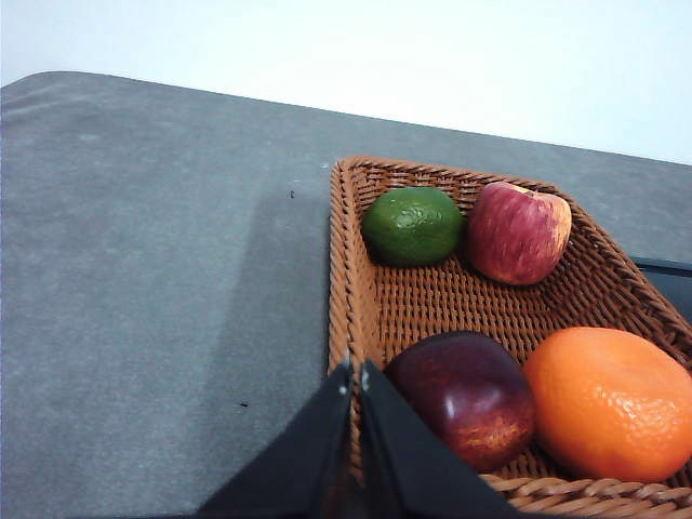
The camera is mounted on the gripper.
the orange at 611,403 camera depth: 21 centimeters
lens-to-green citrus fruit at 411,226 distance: 34 centimeters
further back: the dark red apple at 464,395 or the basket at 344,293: The basket
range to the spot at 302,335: 31 centimeters
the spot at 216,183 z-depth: 46 centimeters
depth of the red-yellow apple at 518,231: 33 centimeters
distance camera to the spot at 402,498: 7 centimeters
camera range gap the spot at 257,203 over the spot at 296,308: 12 centimeters
